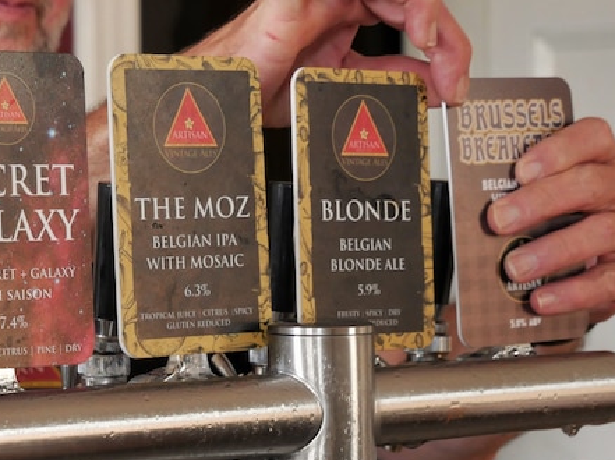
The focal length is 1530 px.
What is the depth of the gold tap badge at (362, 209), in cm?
68.7
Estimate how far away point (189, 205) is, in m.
0.640
